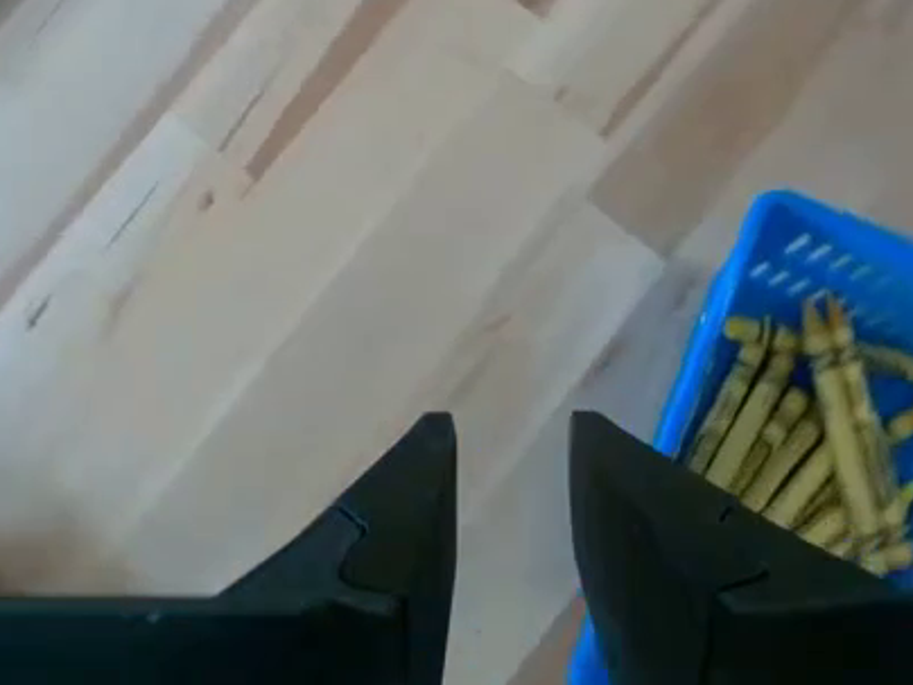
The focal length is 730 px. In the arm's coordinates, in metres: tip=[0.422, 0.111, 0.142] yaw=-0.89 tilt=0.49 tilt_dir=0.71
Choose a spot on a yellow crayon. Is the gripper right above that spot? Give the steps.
Yellow crayon: pixel (753, 351)
Going straight down, the gripper lands at: (489, 438)
Error right in the picture: about 0.089 m
Error up in the picture: about 0.029 m
Picture right, in the arm's axes = (cos(yaw), sin(yaw)) = (cos(-0.89), sin(-0.89)) = (0.629, -0.777)
Picture up, in the arm's axes = (-sin(yaw), cos(yaw)) = (0.777, 0.629)
Move = error right * picture right + error up * picture up = 0.089 * (0.629, -0.777) + 0.029 * (0.777, 0.629) = (0.079, -0.051) m
Target = tip + move = (0.422, 0.111) + (0.079, -0.051) = (0.501, 0.060) m
Length of the move = sqrt(0.079^2 + (-0.051)^2) = 0.094 m
Lined up (within 0.02 m)? 0.094 >= 0.02, so no
